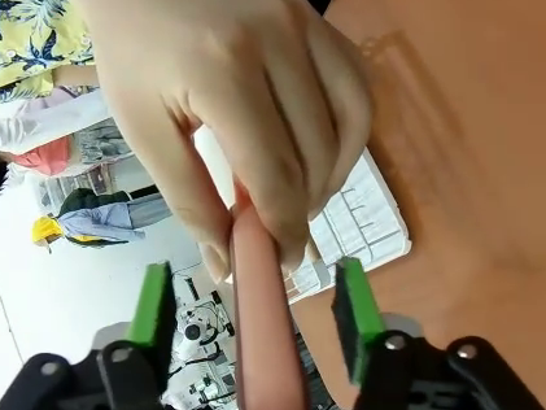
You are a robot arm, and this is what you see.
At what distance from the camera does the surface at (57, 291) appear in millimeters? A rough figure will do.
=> Close to 4558 mm.
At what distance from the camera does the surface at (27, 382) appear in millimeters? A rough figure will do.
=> Close to 97 mm.
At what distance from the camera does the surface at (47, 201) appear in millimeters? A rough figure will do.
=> Close to 4918 mm.
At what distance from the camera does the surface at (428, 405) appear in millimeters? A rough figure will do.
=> Close to 105 mm.
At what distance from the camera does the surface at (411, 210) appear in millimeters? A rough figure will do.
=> Close to 565 mm.
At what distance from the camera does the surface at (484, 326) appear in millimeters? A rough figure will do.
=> Close to 505 mm.
